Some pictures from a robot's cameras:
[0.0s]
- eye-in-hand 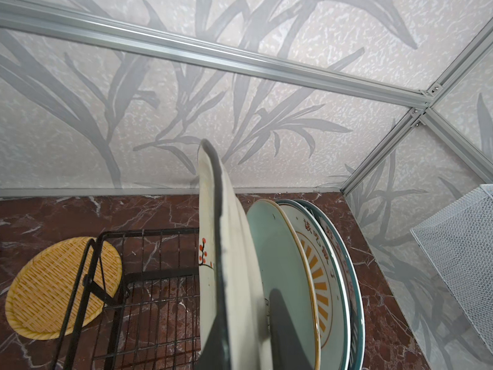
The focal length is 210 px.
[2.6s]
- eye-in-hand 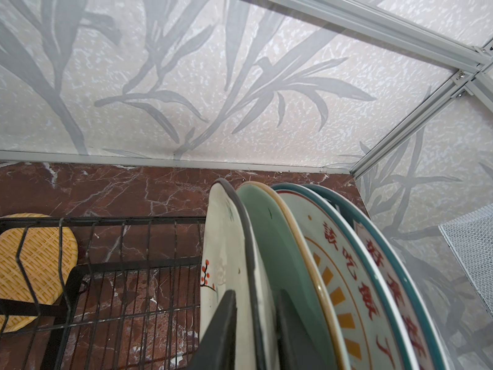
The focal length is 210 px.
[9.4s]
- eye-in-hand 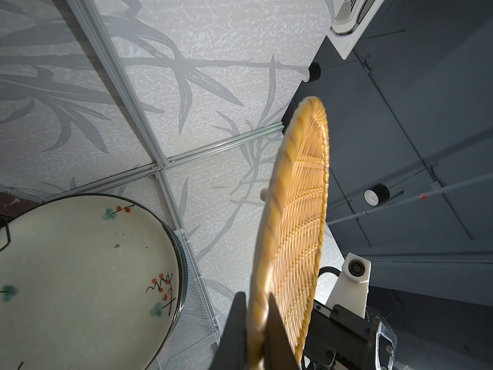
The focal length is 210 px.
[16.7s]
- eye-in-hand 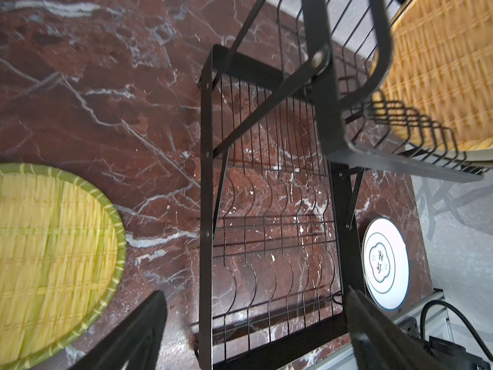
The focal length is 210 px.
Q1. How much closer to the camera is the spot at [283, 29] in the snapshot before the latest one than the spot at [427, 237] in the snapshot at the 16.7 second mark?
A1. 16 centimeters

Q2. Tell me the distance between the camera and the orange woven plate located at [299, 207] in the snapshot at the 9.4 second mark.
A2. 16 centimeters

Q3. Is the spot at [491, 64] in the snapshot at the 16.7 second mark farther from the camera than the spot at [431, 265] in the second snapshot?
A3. no

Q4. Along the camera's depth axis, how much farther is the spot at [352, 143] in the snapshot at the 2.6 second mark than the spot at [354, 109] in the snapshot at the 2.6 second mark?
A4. 11 centimeters

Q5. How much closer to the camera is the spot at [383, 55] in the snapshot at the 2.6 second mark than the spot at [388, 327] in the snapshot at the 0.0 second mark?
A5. 14 centimeters

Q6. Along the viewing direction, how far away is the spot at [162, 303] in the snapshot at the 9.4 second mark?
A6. 25 centimeters

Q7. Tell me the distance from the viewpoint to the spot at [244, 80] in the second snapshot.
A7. 41 centimeters

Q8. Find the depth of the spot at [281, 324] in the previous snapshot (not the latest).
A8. 7 centimeters

